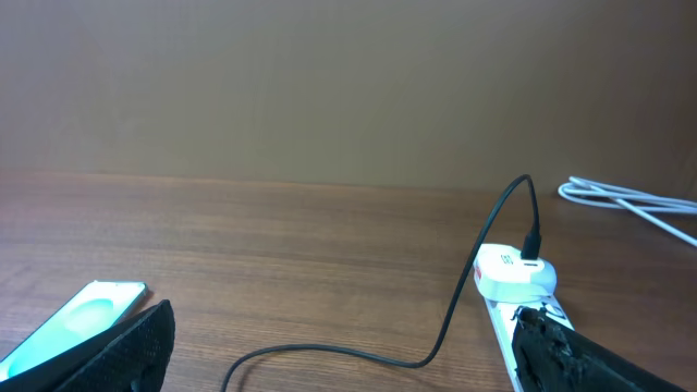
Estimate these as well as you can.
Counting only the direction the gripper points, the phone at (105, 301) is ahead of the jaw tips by 20.4 cm.
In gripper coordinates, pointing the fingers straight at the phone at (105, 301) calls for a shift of 24.4 cm to the left and 17.4 cm down.
